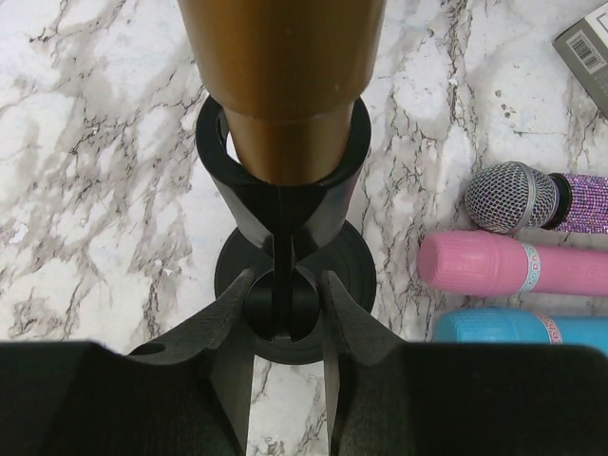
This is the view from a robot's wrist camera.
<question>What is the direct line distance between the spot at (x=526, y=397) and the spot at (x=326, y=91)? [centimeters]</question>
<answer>6cm</answer>
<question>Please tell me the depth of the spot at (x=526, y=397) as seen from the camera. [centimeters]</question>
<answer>3cm</answer>
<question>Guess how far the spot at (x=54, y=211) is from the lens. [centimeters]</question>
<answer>26cm</answer>
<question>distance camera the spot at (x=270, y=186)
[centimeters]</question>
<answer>10cm</answer>
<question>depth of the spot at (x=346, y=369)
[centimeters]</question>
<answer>6cm</answer>
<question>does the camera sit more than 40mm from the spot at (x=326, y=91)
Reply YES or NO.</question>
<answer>YES</answer>
